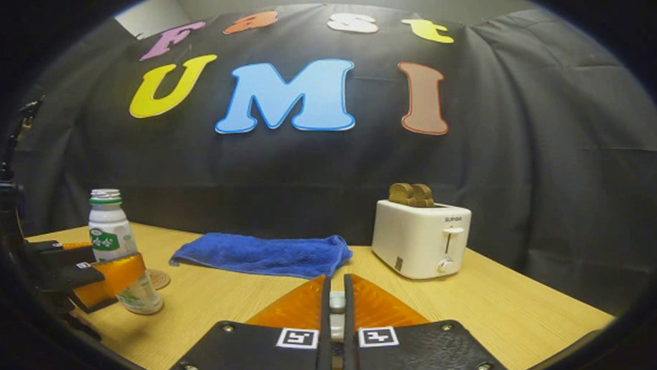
Which is at less depth: point [364, 28] or point [194, 299]? Answer: point [194, 299]
Which is at less depth: point [298, 248] or point [332, 46]? Answer: point [298, 248]
Which is at less depth: point [510, 151] or point [402, 259]? Answer: point [402, 259]
What depth does the camera see point [455, 80] at? I need it in centimetres. Roughly is fine. Answer: around 60 cm
In the actual world, point [455, 80] is how far from point [332, 46]? I need it in centimetres. Roughly is fine. Answer: around 42 cm
How far are point [402, 259] and point [194, 299] from each other? I need it in centimetres. Roughly is fine. Answer: around 36 cm
